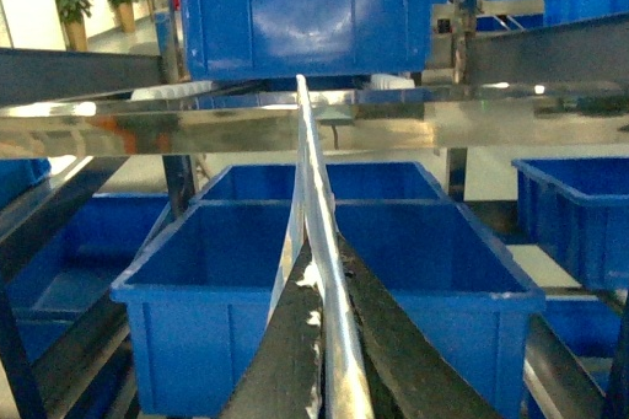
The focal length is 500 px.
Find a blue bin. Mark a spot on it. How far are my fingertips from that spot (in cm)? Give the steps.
Where the fingertips would meet: at (321, 252), depth ≈ 10.0 cm
Blue bin: at (273, 10), depth ≈ 64.9 cm
Forward = object depth − fingertip depth = 64.9 − 10.0 = 54.9 cm
Right of the fingertips ≈ -1.5 cm
Down from the fingertips ≈ -19.3 cm
Straight-line distance = √(forward² + right² + down²) = √(54.9² + (-1.5)² + (-19.3)²) = 58.2 cm
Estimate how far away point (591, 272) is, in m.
0.852
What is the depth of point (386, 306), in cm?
7.4
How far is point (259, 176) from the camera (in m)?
1.207
